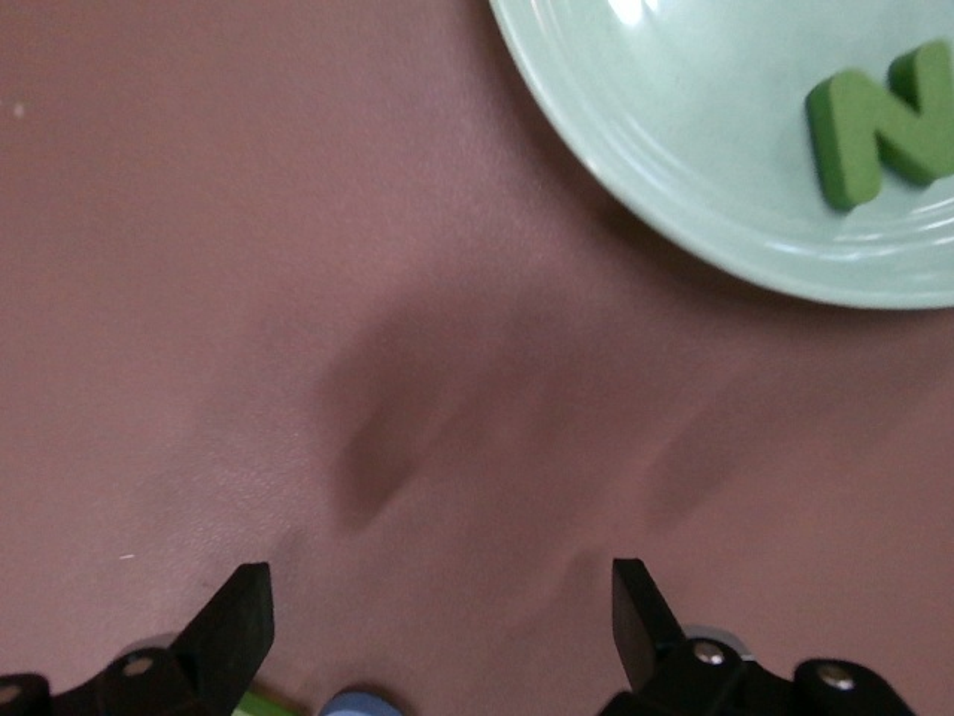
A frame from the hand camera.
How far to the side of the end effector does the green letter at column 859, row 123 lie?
right by 4.0 in
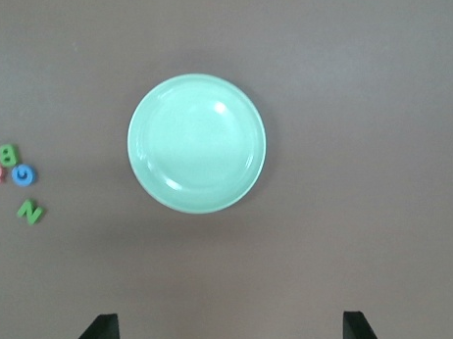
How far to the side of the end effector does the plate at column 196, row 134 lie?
left by 2.9 in
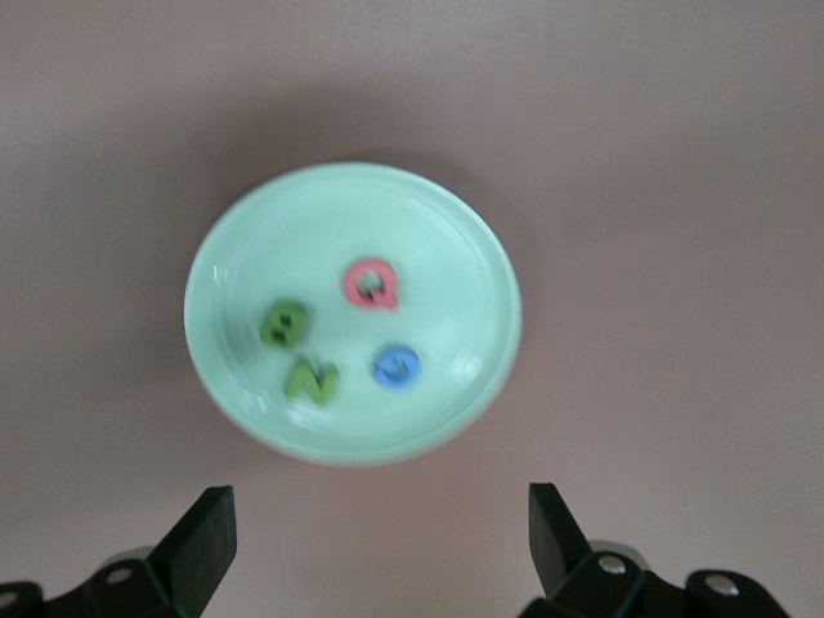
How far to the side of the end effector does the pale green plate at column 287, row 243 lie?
left by 2.5 in
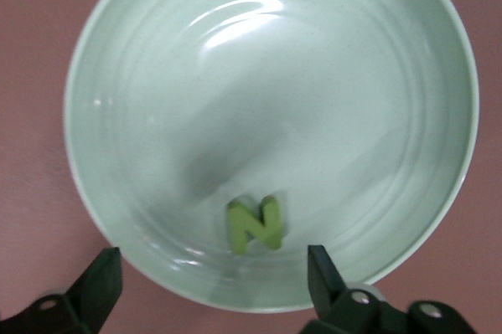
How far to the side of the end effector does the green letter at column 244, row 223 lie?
right by 0.6 in
